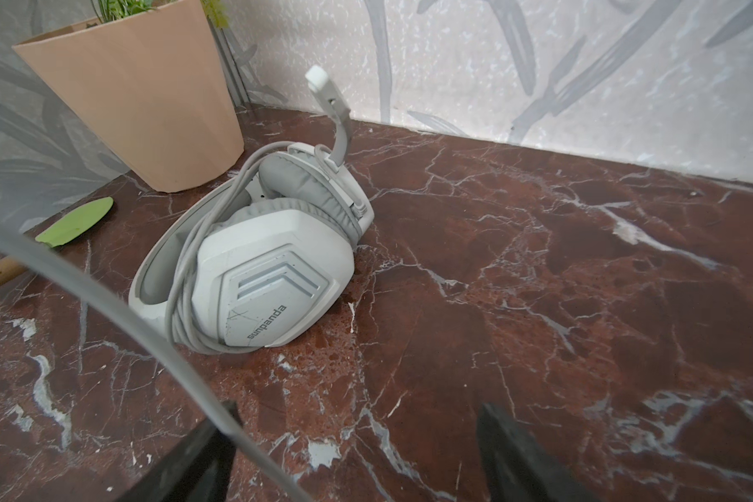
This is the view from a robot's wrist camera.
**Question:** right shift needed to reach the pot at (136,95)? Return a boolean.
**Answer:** false

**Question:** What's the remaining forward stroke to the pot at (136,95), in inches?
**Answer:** 11.4

